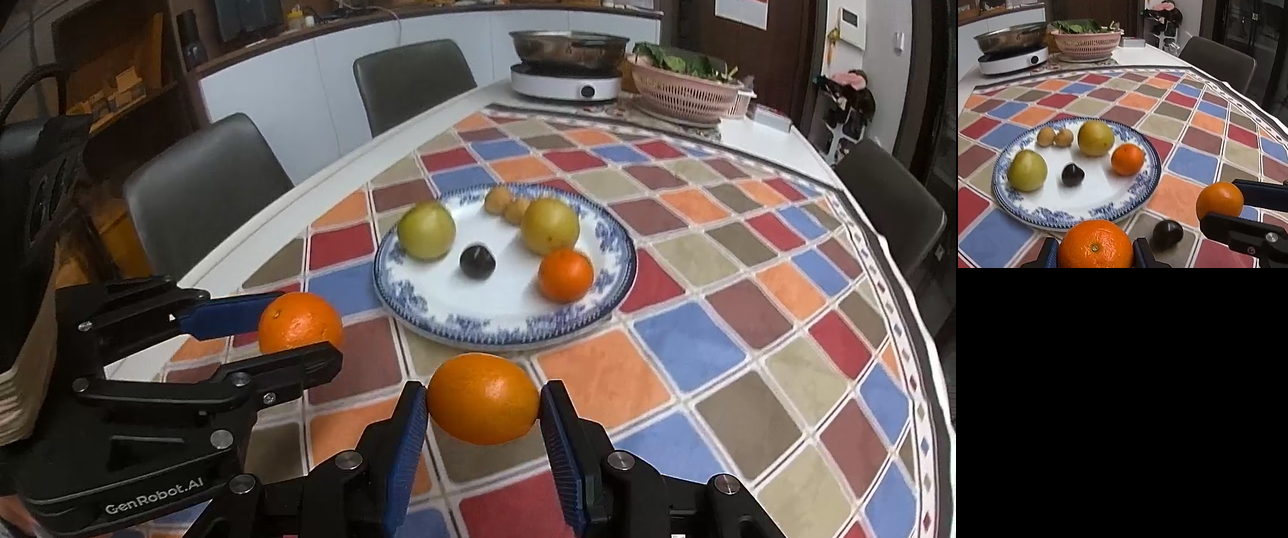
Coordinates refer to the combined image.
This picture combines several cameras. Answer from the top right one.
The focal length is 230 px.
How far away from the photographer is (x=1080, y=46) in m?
0.682

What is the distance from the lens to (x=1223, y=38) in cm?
173.1

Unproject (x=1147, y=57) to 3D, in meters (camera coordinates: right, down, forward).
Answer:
(0.098, -0.301, 0.860)

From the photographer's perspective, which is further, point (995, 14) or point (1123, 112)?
point (995, 14)

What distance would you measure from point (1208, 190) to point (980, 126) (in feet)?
1.349

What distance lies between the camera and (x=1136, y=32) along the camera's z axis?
2247 millimetres

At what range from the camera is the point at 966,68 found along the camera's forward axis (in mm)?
1519

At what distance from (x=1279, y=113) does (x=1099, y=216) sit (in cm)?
158.6

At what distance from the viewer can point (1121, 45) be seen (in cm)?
103.3

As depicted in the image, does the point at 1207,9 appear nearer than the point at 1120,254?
No

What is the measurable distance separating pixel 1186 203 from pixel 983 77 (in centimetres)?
72.2

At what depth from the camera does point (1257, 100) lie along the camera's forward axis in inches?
59.19

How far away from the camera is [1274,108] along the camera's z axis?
1.338 m

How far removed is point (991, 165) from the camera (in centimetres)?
29.0

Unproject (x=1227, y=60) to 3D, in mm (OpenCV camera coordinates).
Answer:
(386, -292, 759)

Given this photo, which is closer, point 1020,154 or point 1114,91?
point 1020,154

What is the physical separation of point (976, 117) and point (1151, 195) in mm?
391
